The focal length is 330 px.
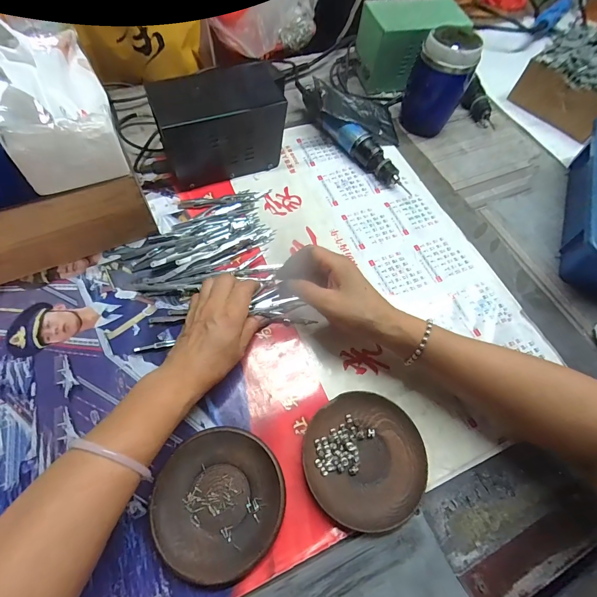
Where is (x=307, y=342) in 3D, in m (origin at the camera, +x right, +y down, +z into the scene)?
(0.010, 0.051, 0.381)

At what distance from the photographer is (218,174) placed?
0.472m

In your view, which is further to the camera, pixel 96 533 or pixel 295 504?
pixel 295 504

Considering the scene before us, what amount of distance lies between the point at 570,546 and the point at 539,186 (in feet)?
1.565

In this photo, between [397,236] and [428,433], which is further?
[397,236]

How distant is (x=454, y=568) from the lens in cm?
28.6

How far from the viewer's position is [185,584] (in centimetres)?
26.9

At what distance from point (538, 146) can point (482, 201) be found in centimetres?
18.9

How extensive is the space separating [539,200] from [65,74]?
0.626m

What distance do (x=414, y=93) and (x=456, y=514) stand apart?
0.584 m

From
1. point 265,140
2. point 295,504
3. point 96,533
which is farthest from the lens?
point 265,140

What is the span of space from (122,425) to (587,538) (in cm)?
41.5

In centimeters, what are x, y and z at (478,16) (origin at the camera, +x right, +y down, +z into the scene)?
(40.5, -63.4, 74.3)

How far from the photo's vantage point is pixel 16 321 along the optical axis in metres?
0.367

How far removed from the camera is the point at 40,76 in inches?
11.03

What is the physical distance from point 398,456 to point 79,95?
0.451 m

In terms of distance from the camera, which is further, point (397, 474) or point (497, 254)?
point (497, 254)

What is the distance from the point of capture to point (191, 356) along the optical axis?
0.988 ft

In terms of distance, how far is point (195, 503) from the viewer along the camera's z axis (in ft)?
0.962

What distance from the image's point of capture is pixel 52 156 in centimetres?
29.4

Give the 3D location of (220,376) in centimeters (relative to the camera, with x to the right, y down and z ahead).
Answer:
(-7.3, 7.3, 30.9)

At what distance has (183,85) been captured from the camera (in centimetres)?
42.2

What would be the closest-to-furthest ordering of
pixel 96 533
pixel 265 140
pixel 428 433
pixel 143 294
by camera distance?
1. pixel 96 533
2. pixel 428 433
3. pixel 143 294
4. pixel 265 140
